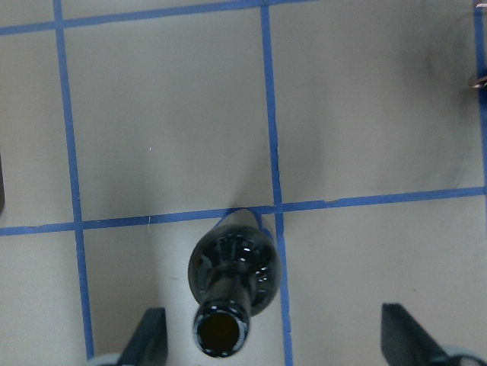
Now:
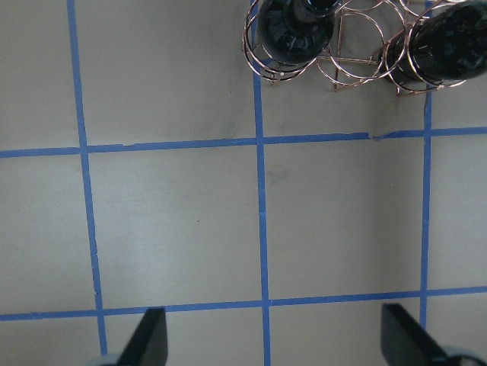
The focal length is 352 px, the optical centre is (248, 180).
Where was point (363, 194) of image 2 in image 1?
out of view
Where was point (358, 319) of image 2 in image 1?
out of view
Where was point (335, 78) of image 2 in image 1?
out of view
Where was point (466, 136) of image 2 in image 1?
out of view
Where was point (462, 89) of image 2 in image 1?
out of view
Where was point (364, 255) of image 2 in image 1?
out of view
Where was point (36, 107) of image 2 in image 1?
[181, 165]
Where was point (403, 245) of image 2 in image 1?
out of view
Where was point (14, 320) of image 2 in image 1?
out of view
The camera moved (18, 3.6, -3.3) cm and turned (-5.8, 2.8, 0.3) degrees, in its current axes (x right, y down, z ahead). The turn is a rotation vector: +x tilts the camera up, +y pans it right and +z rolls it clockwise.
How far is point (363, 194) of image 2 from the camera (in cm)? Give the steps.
Match in image 1: out of view, so can't triangulate
Estimated depth ~ 50.6 cm
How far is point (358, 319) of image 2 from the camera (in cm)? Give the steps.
Match in image 1: out of view, so can't triangulate
Estimated depth ~ 53.1 cm
